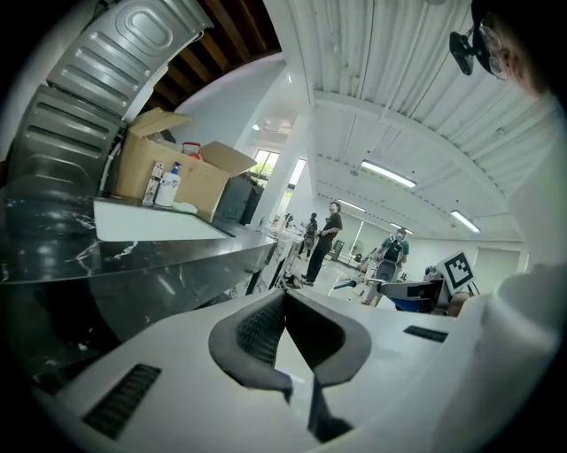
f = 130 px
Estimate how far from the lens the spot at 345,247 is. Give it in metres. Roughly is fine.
4.4 m
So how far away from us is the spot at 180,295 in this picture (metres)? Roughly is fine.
0.2 m
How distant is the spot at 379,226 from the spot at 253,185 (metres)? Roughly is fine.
4.5 m
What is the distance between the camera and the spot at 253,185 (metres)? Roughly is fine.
1.8 m
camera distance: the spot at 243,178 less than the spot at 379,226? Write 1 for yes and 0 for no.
1
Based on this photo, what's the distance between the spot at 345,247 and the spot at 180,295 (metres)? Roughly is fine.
4.8 m
